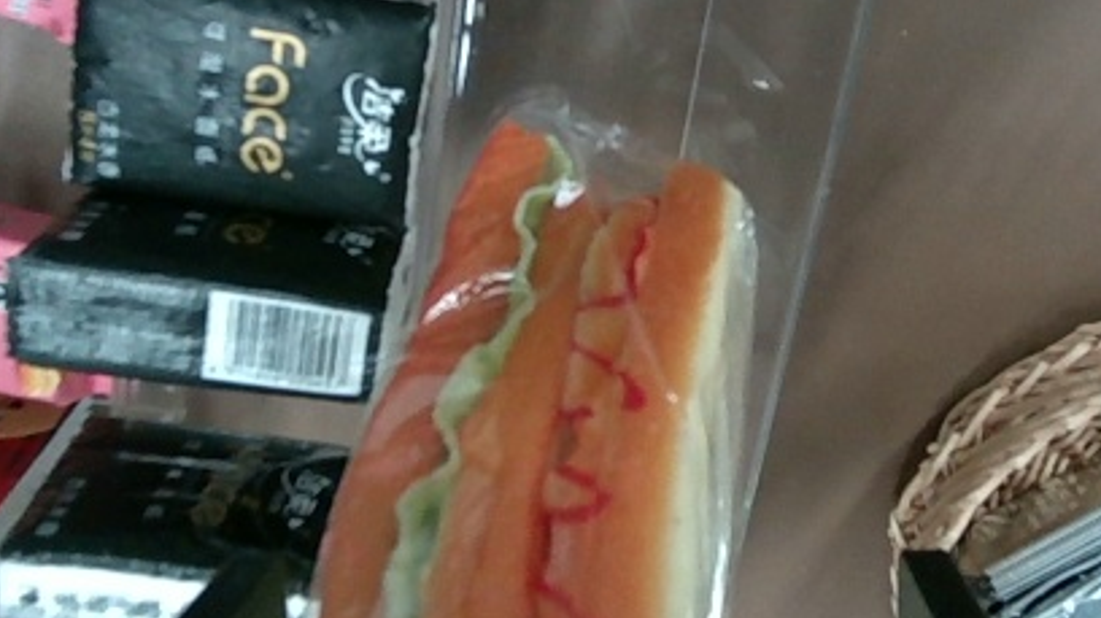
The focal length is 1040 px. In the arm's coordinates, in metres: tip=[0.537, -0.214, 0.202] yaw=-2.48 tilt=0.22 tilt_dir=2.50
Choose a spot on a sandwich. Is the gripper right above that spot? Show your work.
Sandwich: at (559, 473)
Spot straight below the gripper: (602, 560)
Offset right in the picture ≈ -0.004 m
Offset up in the picture ≈ 0.022 m
Picture right, in the arm's axes = (cos(yaw), sin(yaw)) = (cos(-2.48), sin(-2.48)) = (-0.789, -0.614)
Picture up, in the arm's axes = (-sin(yaw), cos(yaw)) = (0.614, -0.789)
Move = offset right * picture right + offset up * picture up = -0.004 * (-0.789, -0.614) + 0.022 * (0.614, -0.789) = (0.017, -0.015) m
Goal = tip + move = (0.537, -0.214) + (0.017, -0.015) = (0.554, -0.229) m
Distance to move = sqrt(0.017^2 + (-0.015)^2) = 0.023 m
Lined up (within 0.02 m)? 0.023 >= 0.02, so no
